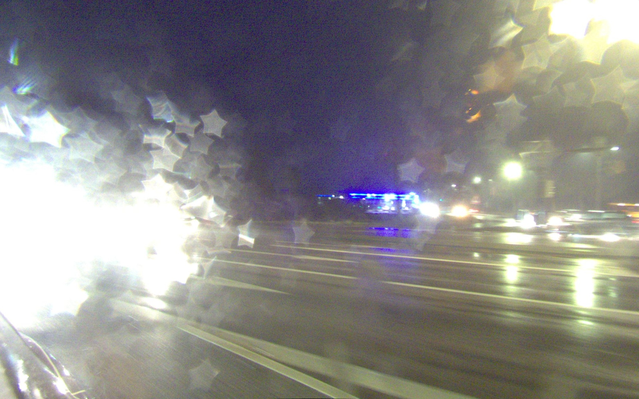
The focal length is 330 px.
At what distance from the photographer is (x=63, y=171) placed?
71858mm

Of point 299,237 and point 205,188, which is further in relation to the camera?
point 205,188

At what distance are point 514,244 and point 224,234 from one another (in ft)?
42.3

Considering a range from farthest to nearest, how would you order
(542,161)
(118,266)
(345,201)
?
(345,201) → (542,161) → (118,266)

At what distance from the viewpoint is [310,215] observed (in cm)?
3345

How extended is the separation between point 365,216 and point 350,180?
1273 inches

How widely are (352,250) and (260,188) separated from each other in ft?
123

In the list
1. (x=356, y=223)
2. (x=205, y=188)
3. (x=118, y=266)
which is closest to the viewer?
(x=118, y=266)

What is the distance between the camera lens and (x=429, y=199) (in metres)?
38.7

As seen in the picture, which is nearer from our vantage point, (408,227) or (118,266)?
(118,266)

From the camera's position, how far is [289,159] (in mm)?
45906

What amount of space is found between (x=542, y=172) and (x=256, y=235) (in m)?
19.9

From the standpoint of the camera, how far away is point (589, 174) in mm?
60040

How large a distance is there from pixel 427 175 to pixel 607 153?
45.3 ft

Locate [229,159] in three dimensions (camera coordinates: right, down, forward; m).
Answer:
(-13.03, -5.81, 50.86)

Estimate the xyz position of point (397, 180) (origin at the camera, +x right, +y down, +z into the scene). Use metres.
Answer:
(8.79, -1.83, 35.21)

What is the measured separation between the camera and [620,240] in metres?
15.3

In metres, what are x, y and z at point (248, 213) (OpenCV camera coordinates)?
(-7.30, 1.60, 36.65)

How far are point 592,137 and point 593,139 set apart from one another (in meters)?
0.09

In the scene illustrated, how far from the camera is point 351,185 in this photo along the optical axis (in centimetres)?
6708

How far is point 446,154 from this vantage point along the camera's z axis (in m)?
39.5

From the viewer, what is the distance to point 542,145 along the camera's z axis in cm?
2272

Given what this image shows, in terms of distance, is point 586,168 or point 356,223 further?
point 586,168
